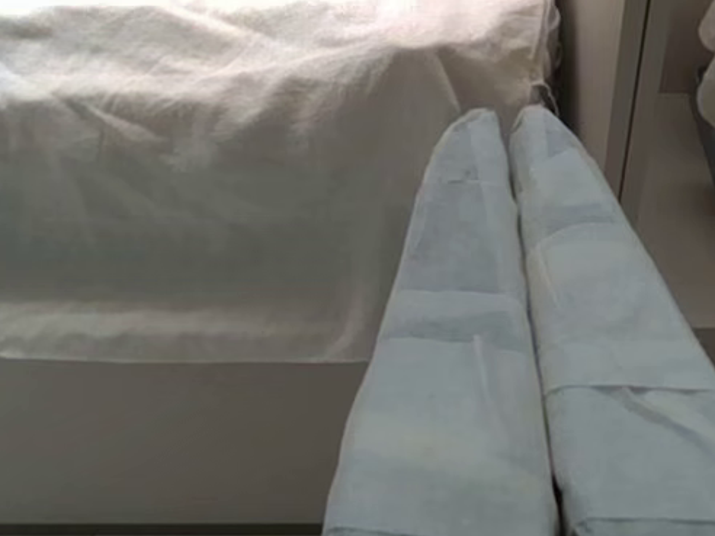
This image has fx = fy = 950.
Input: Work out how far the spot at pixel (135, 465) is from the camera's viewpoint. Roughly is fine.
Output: The camera is 1073 millimeters from the spot at pixel (135, 465).
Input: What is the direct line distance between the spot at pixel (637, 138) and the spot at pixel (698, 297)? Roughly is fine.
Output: About 246 millimeters.
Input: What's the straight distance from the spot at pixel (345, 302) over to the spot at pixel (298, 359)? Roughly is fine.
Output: About 70 millimeters apart.
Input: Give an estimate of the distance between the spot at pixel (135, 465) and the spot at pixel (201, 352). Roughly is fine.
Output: Estimated: 245 millimeters.
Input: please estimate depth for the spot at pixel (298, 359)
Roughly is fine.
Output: Approximately 887 millimeters.
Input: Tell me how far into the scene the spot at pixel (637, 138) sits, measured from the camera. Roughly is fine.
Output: The depth is 684 millimeters.
